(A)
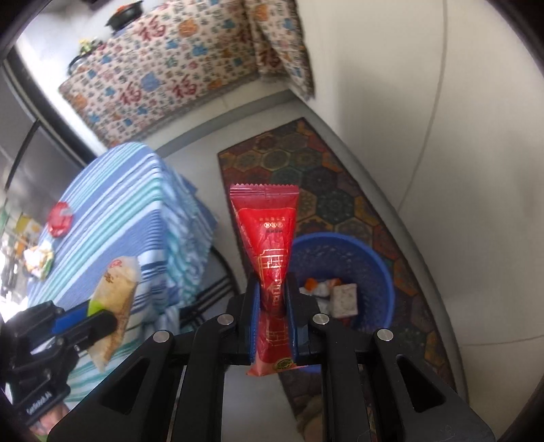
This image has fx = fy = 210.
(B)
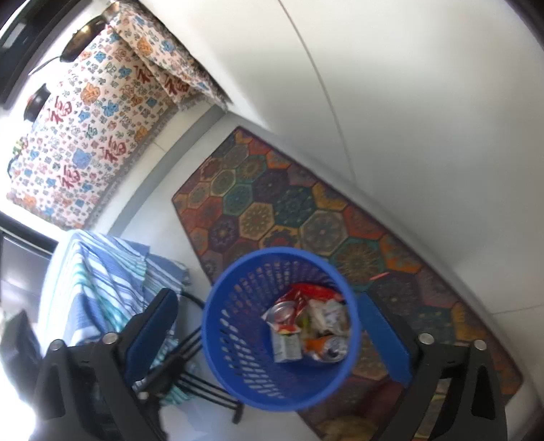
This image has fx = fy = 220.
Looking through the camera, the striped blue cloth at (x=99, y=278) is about 0.295 m away.
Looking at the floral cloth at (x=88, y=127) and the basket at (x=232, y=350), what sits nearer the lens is the basket.
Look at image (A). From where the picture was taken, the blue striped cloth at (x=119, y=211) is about 0.262 m away.
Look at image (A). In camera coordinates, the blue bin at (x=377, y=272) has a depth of 0.351 m.
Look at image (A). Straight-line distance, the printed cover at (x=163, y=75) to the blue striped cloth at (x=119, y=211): 0.809 m.
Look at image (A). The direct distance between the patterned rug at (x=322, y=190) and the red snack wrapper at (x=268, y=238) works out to 0.650 m.
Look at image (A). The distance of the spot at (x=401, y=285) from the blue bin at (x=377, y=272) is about 0.263 m.
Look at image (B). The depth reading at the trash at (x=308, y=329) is 0.444 m.
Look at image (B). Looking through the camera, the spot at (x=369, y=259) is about 0.503 m away.
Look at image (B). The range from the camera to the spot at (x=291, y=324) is 0.436 m.
